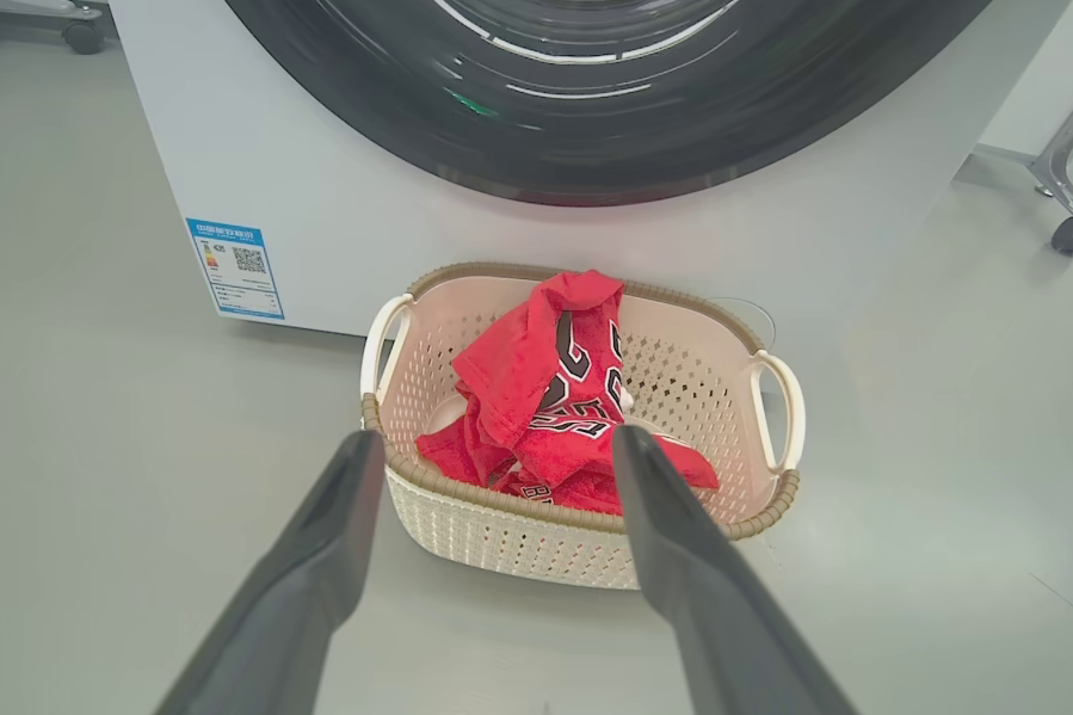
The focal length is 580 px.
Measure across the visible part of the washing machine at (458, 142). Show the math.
Real size ~ 55.1 cm
Edge pixels: (155, 142), (975, 142)
Size in pixels = 975 - 155 = 820 px
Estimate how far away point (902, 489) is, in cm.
58.1
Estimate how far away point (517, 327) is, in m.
0.383
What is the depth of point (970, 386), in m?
0.688
